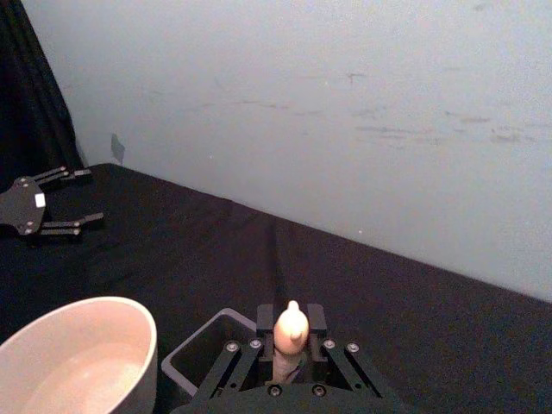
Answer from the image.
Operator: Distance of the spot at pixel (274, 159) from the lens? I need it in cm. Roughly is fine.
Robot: approx. 51 centimetres
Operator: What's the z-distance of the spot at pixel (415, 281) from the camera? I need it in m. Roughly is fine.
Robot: approx. 0.39 metres
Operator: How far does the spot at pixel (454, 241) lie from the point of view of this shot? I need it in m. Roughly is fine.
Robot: approx. 0.39 metres
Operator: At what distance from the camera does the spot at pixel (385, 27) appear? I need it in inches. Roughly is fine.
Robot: approx. 13 inches
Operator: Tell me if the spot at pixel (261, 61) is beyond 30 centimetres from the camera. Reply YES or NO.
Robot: YES
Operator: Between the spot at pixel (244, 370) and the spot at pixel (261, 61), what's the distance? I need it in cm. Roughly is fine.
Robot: approx. 41 centimetres
